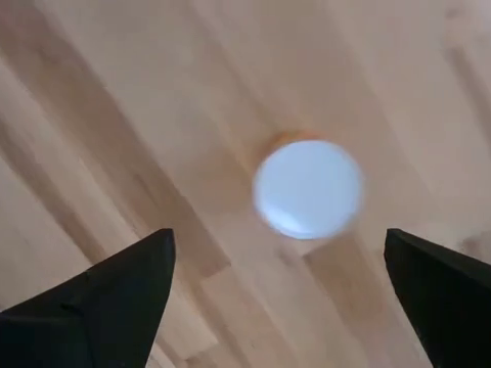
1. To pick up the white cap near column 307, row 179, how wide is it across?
The white cap near column 307, row 179: about 2 in.
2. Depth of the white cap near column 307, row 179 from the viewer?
The camera is 6 in from the white cap near column 307, row 179.
